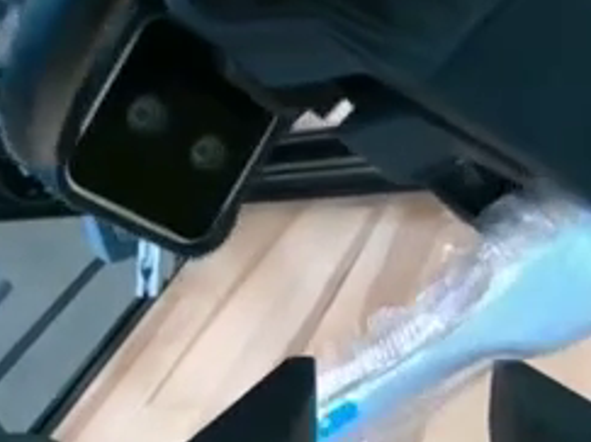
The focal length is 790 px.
Could you figure out which of the wrapped blue toothbrush at (526, 312) and the point at (71, 295) is farther away?
=> The point at (71, 295)
please estimate depth for the point at (361, 149)
Measure in centimetres.
=> 16.4cm
What is the distance between the camera and the point at (113, 117) in centimetres?
=> 16.9cm
